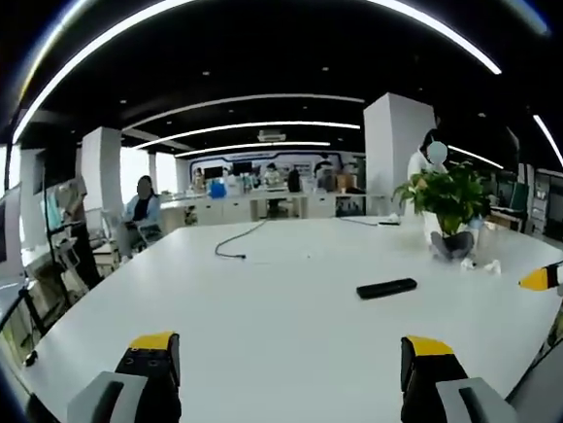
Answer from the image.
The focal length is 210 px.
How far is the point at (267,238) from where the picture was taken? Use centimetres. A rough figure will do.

It's about 84 centimetres away.

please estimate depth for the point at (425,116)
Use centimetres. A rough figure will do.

Its depth is about 246 centimetres.

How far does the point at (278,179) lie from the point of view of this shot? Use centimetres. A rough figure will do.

It's about 420 centimetres away.

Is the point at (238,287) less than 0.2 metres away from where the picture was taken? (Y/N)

N.

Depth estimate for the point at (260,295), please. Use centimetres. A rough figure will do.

The depth is 42 centimetres.

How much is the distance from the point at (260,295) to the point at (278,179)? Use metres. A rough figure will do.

It comes to 3.88 metres.

